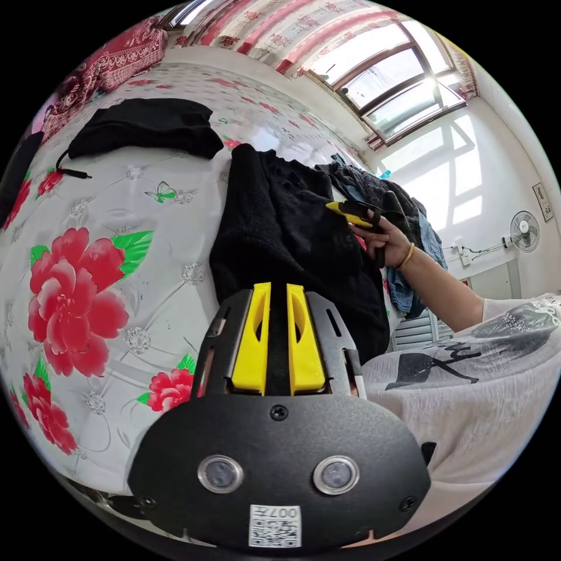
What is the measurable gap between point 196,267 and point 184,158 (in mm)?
264

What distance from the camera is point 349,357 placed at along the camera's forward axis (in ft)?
0.232

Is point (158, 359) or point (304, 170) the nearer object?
point (158, 359)

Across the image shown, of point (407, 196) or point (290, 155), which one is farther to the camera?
point (407, 196)

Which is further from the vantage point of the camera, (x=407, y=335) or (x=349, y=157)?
(x=407, y=335)

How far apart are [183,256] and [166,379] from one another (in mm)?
176

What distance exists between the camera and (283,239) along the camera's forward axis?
31.2 cm

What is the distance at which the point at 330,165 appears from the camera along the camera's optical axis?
0.717m

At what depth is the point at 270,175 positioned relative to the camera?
0.392 metres

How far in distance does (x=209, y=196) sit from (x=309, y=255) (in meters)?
0.231

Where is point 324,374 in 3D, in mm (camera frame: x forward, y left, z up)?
(64, -18, -39)

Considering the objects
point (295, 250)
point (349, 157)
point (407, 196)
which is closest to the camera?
point (295, 250)

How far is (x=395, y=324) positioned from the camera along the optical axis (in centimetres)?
63.1

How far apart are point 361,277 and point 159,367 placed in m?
0.510

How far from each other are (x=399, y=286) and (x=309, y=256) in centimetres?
62.8

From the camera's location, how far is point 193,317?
0.677 feet

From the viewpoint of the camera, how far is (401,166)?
1.600m

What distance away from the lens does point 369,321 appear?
41.5 centimetres

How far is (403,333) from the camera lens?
2.018 metres

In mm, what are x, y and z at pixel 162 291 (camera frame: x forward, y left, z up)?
(188, 165, -10)

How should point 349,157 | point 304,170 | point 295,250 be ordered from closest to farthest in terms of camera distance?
point 295,250, point 304,170, point 349,157

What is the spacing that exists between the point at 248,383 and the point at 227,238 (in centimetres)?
21.7

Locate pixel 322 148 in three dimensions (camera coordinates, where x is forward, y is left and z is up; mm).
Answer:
(844, -259, 895)
